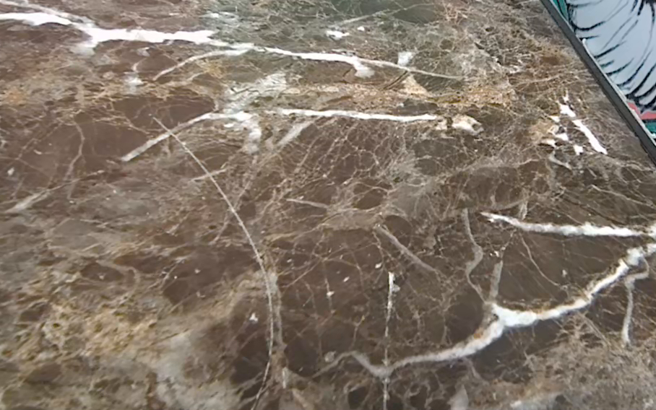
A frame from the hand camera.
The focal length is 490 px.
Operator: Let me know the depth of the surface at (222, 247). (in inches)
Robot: 7.9
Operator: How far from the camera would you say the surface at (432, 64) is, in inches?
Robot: 10.9
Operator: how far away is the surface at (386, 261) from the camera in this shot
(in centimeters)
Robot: 20.1
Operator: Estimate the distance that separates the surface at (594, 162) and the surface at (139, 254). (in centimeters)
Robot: 21.9
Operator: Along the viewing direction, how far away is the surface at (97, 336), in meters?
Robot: 0.181
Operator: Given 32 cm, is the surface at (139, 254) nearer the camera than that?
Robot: yep
